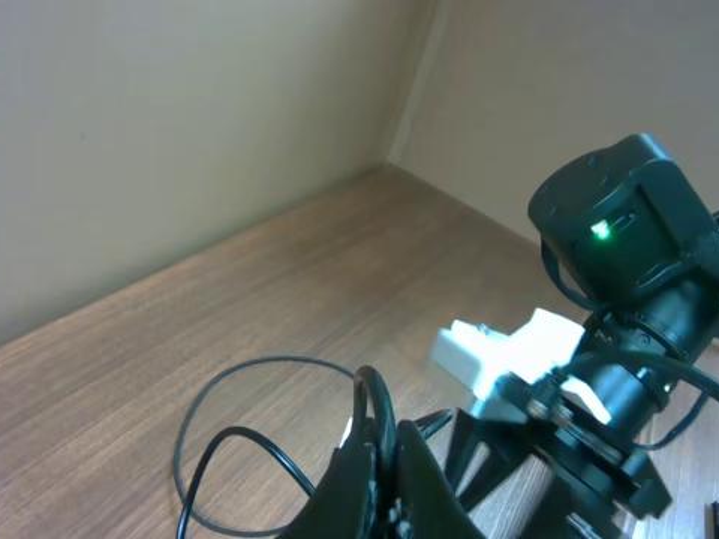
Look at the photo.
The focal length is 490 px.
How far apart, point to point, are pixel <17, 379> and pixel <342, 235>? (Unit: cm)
About 48.0 cm.

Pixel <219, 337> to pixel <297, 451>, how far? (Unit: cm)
About 17.2 cm.

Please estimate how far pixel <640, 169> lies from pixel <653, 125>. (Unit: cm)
About 71.3 cm.

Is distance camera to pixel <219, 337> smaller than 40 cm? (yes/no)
No.

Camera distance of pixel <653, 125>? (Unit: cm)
About 78.9 cm.

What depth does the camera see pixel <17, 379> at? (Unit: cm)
About 48.7 cm.

